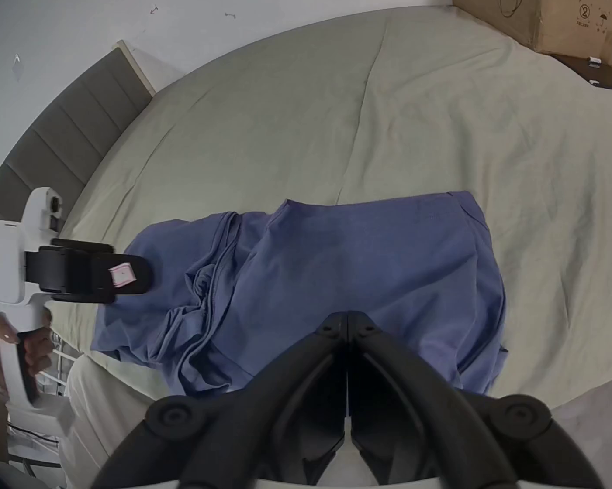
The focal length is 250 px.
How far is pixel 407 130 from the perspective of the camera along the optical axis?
25.7 cm

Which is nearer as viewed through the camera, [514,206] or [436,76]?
[514,206]

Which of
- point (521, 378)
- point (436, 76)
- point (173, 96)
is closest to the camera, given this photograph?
point (521, 378)

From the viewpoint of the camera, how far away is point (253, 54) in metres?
0.661

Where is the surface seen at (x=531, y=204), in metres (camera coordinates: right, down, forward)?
(0.210, -0.031, 0.164)

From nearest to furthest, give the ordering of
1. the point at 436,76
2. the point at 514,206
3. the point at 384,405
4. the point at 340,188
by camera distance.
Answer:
the point at 384,405 → the point at 514,206 → the point at 340,188 → the point at 436,76

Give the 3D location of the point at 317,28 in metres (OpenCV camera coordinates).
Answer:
(0.010, -0.749, 0.643)

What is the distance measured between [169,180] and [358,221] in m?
0.359

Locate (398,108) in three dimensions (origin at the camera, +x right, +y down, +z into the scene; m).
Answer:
(0.119, -0.181, 0.280)

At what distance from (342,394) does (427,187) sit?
198 mm

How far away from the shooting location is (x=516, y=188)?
17.6 cm

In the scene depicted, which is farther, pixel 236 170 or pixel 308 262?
pixel 236 170

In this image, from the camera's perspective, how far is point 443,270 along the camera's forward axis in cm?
14.8

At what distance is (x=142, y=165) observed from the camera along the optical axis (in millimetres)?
489

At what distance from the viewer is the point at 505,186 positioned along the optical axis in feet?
0.599

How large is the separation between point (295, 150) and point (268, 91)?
235 millimetres

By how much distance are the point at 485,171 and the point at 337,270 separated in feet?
0.590

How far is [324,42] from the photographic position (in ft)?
1.698

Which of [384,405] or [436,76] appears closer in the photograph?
[384,405]

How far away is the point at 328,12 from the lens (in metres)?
0.688

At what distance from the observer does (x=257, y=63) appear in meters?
0.581

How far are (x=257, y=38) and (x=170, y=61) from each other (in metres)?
0.470

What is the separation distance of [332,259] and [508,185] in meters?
0.187
